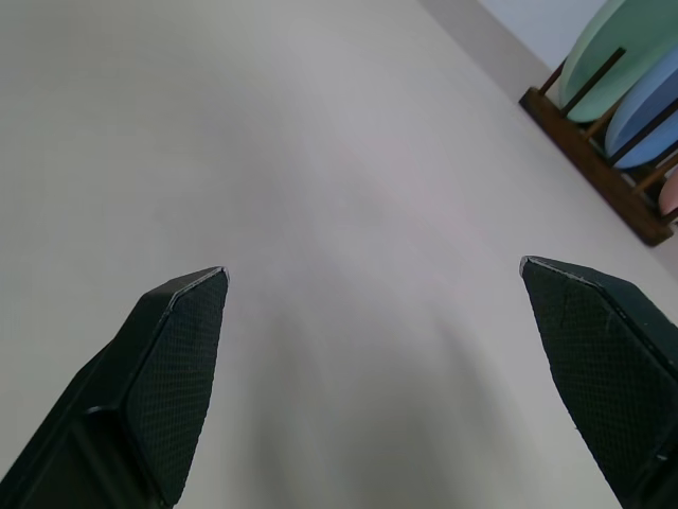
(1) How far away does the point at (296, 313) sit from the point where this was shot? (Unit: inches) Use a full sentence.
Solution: Looking through the camera, the point at (296, 313) is about 6.8 in away.
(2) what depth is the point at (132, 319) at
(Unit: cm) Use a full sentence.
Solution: The camera sees the point at (132, 319) at a depth of 6.9 cm.
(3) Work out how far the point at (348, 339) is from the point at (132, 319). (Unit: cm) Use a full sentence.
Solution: The straight-line distance between the point at (348, 339) and the point at (132, 319) is 11.7 cm.
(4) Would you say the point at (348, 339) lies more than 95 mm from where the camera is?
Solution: yes
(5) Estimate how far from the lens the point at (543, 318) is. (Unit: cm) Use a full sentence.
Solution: Looking through the camera, the point at (543, 318) is about 9.4 cm away.
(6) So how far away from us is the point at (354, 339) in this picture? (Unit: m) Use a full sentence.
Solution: From the lens, the point at (354, 339) is about 0.178 m away.
